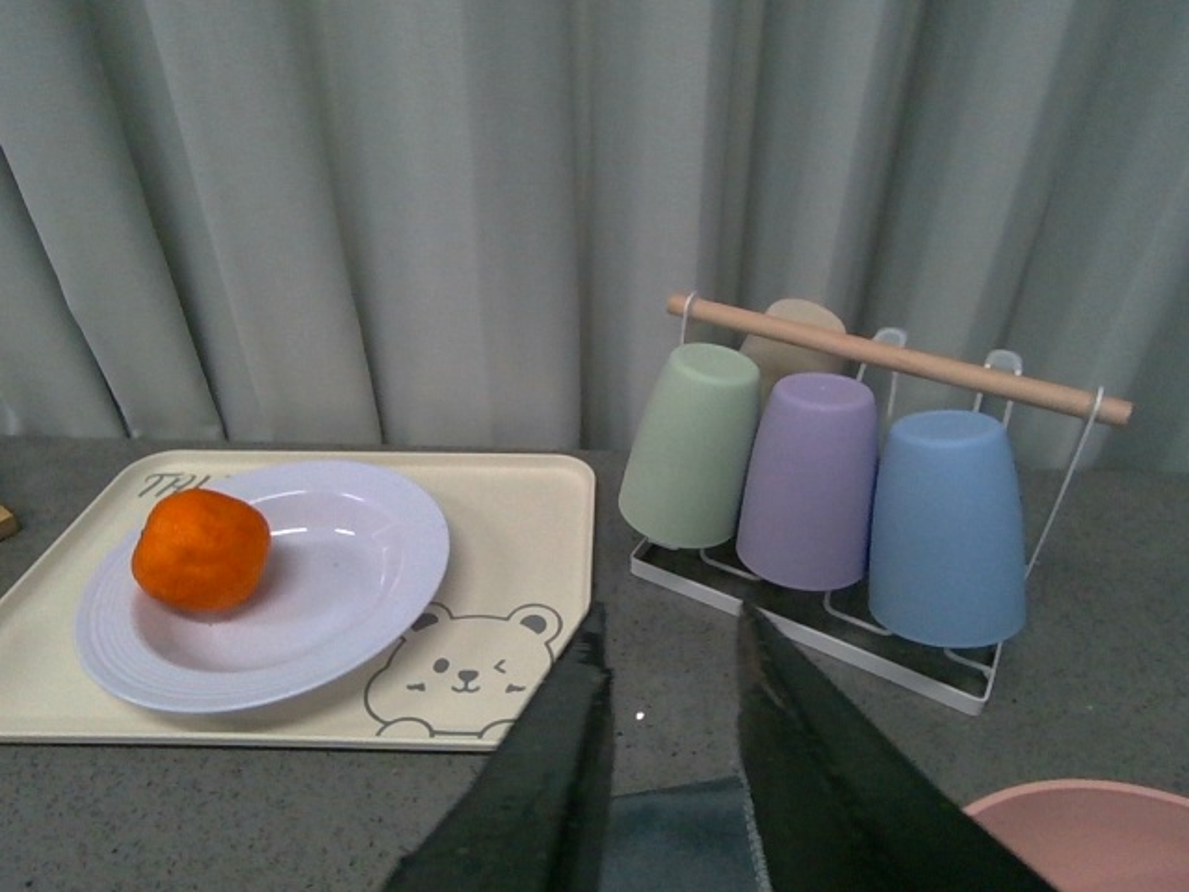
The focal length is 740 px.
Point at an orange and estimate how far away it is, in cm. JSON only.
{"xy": [199, 556], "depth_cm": 43.5}
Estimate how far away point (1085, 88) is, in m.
0.51
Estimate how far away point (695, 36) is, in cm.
47.4
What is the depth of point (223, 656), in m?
0.45
